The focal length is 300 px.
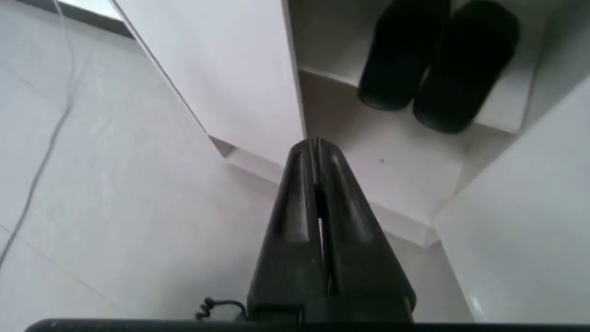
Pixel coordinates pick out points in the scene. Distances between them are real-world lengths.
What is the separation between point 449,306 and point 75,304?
0.96 m

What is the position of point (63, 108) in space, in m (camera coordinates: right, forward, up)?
(-0.850, 1.115, 0.204)

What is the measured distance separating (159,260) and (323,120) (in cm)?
58.0

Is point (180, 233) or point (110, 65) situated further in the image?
point (110, 65)

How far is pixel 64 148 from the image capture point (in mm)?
1038

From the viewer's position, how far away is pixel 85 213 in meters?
0.92

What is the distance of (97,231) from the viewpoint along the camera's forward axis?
2.916 feet

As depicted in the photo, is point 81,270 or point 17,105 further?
point 17,105

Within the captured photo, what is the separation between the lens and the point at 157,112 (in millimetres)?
1023

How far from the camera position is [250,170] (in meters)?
0.86

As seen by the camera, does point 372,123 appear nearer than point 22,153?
Yes

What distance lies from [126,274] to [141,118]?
1.659 feet

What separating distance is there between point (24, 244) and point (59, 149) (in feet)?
1.06

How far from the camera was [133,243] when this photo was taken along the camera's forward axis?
2.800 ft

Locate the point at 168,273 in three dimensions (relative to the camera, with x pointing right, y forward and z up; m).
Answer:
(-0.330, 0.802, -0.296)

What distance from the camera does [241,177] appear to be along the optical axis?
33.77 inches

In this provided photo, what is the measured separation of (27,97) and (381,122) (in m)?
1.35

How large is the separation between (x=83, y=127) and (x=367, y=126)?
0.98 metres

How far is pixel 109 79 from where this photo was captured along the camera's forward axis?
112.7 centimetres

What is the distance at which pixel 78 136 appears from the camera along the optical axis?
1.05m

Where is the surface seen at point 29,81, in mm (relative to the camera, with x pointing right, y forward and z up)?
(-1054, 1209, 328)
